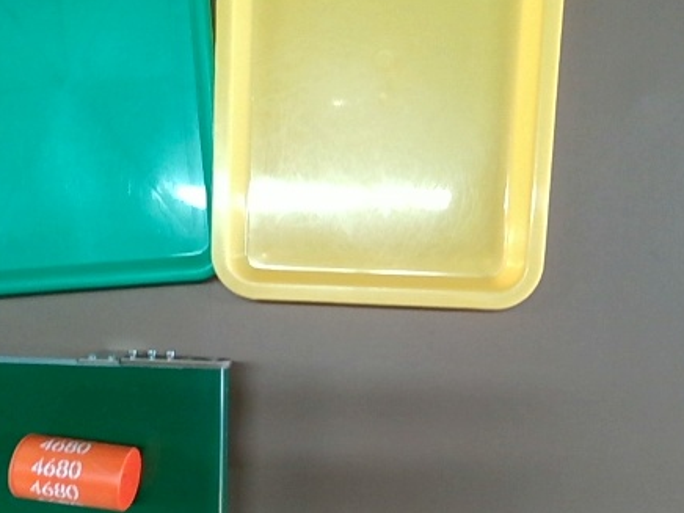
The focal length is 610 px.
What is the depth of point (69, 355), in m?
0.529
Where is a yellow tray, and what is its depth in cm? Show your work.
Location: (382, 162)
Edge pixels: (214, 130), (552, 138)
Apparent size = √((552 - 214)² + (138 - 130)²) = 338 px
Actual size ≈ 26.4 cm
Distance = focal length · actual size / apparent size = 610 · 26.4 / 338 = 47.6 cm
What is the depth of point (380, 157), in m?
0.500
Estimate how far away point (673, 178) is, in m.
0.498
